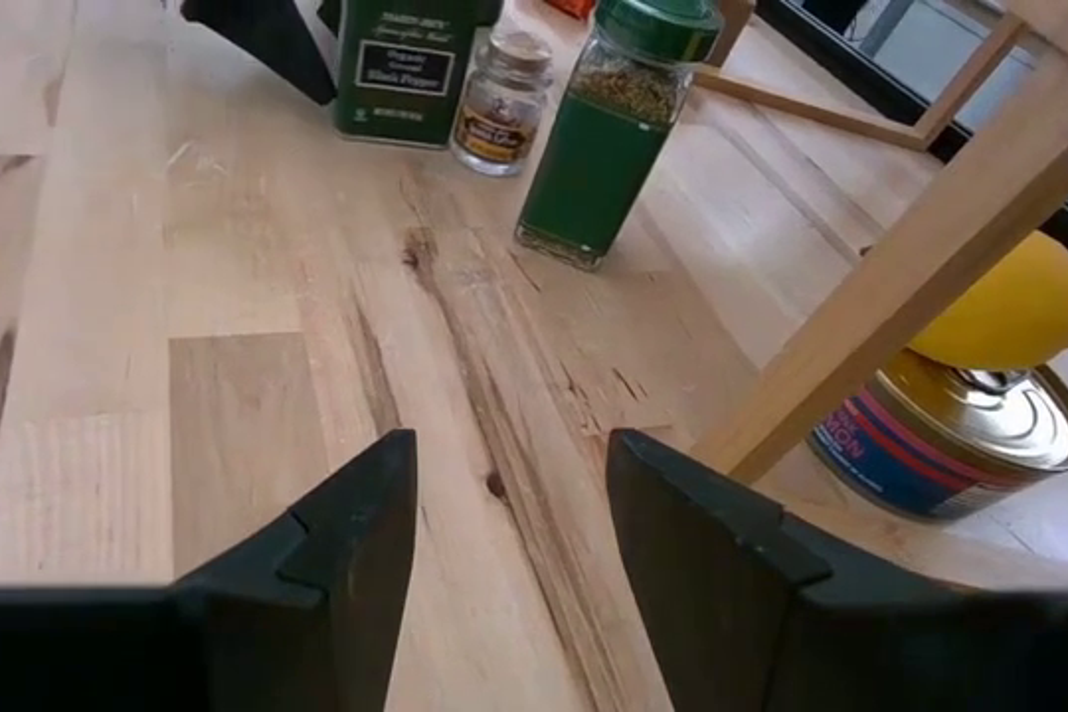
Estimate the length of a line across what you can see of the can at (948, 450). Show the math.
Actual span ~ 5.4 cm
Edges: (940, 519), (958, 369)
Apparent span = sqrt((958 - 940)**2 + (519 - 369)**2) = 151 px
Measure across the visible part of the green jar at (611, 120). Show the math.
Actual span ~ 4.1 cm
Edges: (562, 101), (663, 141)
Apparent span = sqrt((663 - 562)**2 + (141 - 101)**2) = 109 px
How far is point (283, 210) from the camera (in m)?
0.268
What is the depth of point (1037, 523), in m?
0.247
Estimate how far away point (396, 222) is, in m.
0.280
